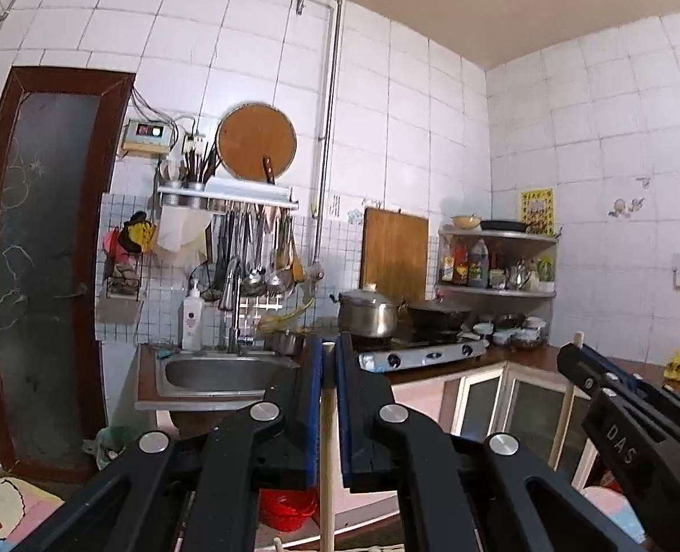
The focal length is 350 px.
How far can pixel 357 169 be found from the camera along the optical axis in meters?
1.724

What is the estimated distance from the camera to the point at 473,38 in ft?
6.163

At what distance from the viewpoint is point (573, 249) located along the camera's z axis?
174.7 centimetres

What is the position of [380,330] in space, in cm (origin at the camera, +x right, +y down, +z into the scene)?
(15.5, 20.7, 133.4)

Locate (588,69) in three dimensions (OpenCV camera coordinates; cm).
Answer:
(158.5, -126.1, 153.1)

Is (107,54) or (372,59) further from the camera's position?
(372,59)

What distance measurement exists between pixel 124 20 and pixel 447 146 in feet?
6.418

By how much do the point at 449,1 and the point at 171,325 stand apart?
88.26 inches

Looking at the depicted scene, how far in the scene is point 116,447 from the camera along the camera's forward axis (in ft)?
3.471

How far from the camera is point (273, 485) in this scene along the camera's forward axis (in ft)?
0.220

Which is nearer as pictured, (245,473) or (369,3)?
(245,473)

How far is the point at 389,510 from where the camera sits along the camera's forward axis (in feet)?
4.216

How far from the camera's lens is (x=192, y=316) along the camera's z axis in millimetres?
1311

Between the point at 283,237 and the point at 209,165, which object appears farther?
the point at 283,237

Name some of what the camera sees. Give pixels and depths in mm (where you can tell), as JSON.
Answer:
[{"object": "wooden chopstick", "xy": [325, 494]}, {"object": "sink", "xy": [219, 374], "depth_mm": 1100}, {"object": "brown door", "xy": [35, 265], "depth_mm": 1034}]

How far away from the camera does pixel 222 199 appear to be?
52.80 inches

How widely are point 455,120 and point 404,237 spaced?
946mm

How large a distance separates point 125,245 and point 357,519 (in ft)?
4.514
